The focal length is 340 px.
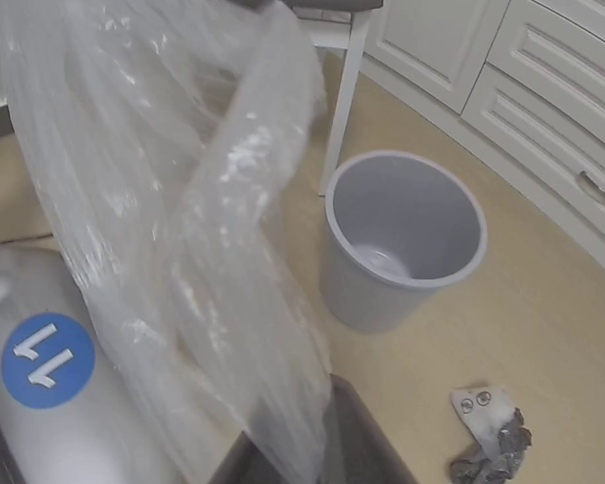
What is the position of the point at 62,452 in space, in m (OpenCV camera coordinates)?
(-0.207, 0.188, 0.240)

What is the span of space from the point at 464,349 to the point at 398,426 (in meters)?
0.19

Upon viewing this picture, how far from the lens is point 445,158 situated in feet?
2.90

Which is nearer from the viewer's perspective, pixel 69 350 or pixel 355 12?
pixel 69 350

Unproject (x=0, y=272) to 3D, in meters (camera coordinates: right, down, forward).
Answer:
(-0.332, 0.043, 0.306)

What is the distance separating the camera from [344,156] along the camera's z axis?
2.782 ft

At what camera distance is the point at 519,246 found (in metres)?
0.74

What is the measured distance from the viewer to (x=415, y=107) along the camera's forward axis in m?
0.99

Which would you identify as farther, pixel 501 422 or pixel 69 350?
pixel 501 422

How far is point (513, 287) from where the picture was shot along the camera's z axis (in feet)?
2.21

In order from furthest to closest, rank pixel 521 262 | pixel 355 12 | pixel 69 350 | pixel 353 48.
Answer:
1. pixel 521 262
2. pixel 353 48
3. pixel 355 12
4. pixel 69 350

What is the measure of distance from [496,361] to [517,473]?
205 mm

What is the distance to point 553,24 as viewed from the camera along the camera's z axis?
0.53 meters

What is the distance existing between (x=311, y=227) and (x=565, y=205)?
649 millimetres

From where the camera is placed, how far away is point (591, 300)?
664 millimetres

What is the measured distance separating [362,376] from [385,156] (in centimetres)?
35.9

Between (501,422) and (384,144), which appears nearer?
(501,422)

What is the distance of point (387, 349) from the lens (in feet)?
1.92

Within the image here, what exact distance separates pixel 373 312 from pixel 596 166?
63.2 centimetres

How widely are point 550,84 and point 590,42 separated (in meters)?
0.13

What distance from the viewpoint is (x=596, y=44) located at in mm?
483

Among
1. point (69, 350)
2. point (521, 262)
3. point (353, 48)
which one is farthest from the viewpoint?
point (521, 262)

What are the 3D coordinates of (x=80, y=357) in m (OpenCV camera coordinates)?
(-0.211, 0.114, 0.291)
